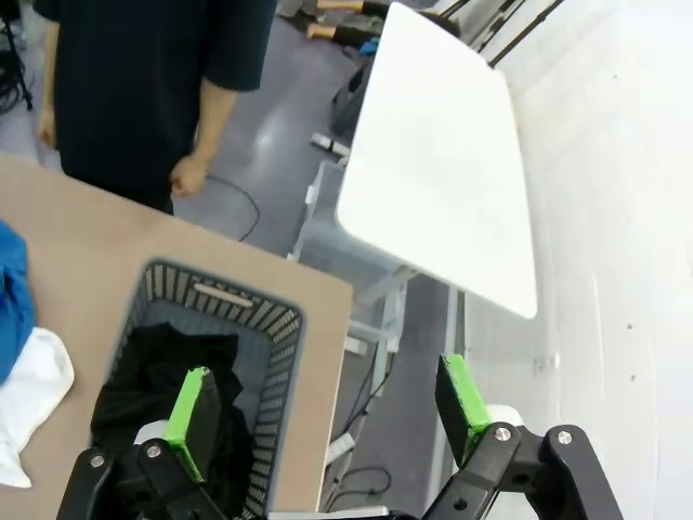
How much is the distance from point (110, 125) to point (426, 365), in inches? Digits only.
63.6
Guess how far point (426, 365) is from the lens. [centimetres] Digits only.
179.4
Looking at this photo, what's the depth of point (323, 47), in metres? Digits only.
2.405
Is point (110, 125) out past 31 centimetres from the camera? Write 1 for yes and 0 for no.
1
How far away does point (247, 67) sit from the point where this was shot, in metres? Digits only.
0.565
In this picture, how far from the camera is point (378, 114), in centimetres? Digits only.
93.9
